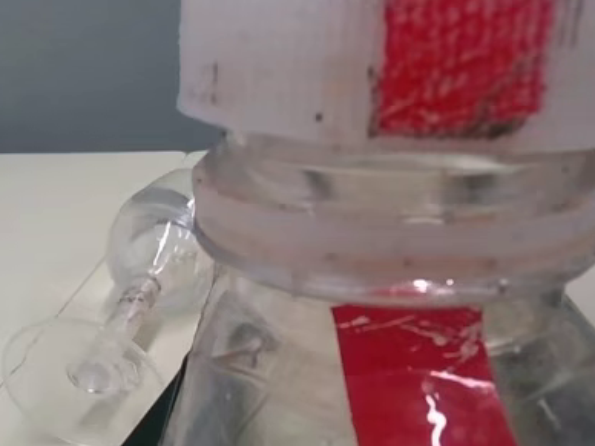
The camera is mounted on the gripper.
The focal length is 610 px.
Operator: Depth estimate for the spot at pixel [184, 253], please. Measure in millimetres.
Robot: 340 mm
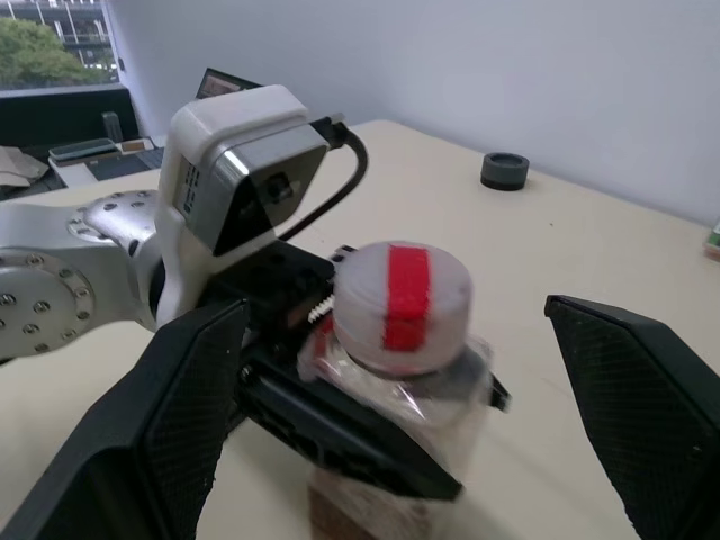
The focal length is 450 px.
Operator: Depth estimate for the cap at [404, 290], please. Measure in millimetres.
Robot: 121 mm
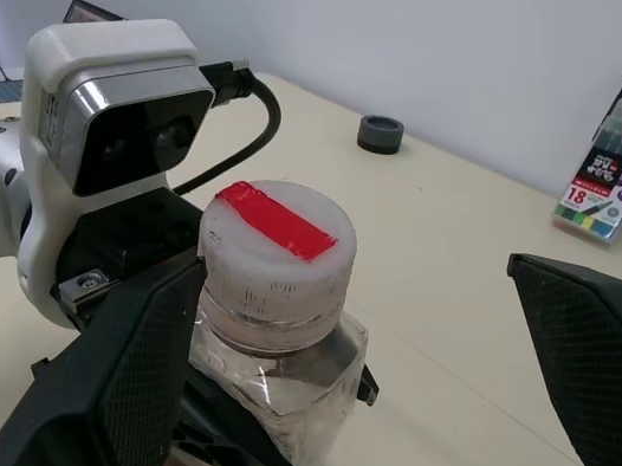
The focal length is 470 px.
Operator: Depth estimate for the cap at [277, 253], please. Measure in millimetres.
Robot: 113 mm
